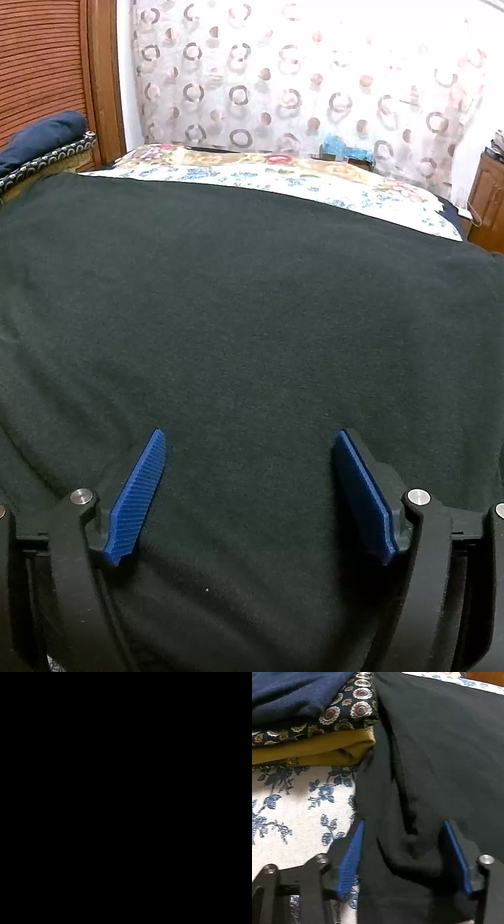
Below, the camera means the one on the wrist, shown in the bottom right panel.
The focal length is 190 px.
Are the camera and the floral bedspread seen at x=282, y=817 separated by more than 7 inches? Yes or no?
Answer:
no
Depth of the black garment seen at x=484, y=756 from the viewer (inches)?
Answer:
6.0 inches
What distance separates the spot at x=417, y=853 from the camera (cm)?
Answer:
10.7 centimeters
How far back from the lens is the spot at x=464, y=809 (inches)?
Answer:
4.9 inches
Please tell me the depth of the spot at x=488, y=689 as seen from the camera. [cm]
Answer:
28.9 centimeters
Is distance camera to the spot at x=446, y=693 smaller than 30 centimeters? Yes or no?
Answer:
yes
